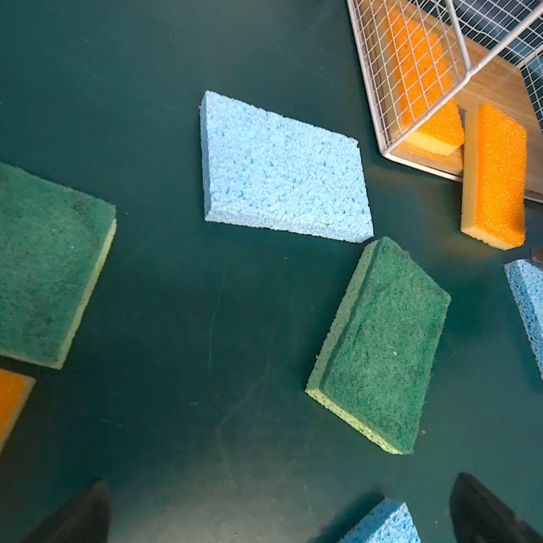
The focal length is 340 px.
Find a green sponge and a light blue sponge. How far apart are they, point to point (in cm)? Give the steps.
Green sponge: pixel (369, 379), depth ≈ 19.5 cm
Light blue sponge: pixel (382, 541), depth ≈ 17.9 cm
Offset in the image plane ≈ 7.5 cm
Depth offset = 19.5 - 17.9 = 1.6 cm
Straight-line distance = √(offset in the image plane² + depth offset²) = √(7.5² + 1.6²) = 7.7 cm
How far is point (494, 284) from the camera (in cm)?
31.0
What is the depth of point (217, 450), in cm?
16.7
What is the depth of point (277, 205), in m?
0.204
